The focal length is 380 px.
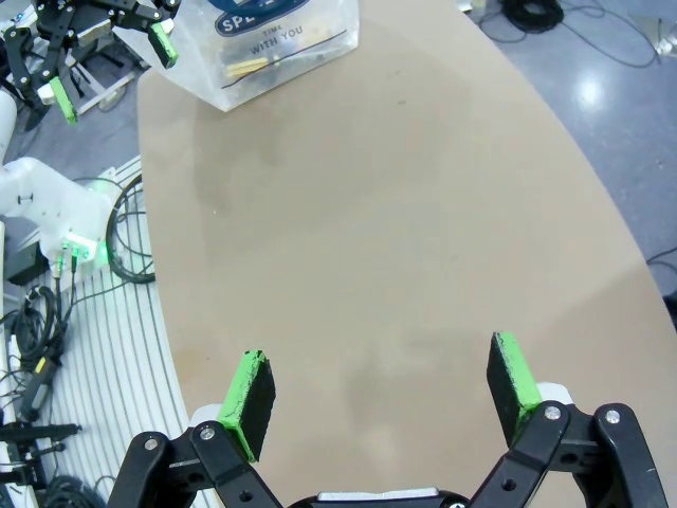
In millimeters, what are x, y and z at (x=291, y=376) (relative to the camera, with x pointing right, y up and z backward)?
(-61, -132, -420)

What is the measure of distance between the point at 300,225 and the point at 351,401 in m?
0.228

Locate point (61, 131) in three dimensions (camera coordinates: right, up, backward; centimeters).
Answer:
(-196.0, 88.8, -203.8)

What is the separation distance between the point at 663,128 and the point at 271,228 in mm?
1750

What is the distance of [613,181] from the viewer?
3.818 ft

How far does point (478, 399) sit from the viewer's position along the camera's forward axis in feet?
1.250

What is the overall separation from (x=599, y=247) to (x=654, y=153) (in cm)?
127.6

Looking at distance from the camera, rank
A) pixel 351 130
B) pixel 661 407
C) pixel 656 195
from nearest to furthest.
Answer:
pixel 661 407 → pixel 351 130 → pixel 656 195

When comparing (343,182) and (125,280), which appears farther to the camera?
(125,280)

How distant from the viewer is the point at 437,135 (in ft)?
1.705

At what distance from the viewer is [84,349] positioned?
1.964ft

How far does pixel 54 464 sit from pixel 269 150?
0.730 meters

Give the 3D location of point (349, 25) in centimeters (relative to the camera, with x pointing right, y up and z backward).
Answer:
(0.7, 38.0, -54.5)

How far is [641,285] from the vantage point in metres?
0.391

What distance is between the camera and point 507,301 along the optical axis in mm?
418

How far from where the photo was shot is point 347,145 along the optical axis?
1.745ft

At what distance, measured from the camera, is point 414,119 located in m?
0.536

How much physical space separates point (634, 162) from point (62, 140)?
10.393 feet

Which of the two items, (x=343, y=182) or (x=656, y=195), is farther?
(x=656, y=195)

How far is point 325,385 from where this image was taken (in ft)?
1.349

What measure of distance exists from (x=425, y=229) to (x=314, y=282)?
151mm

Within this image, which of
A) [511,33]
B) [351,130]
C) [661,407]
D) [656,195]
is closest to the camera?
[661,407]

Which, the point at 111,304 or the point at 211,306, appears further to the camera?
the point at 111,304
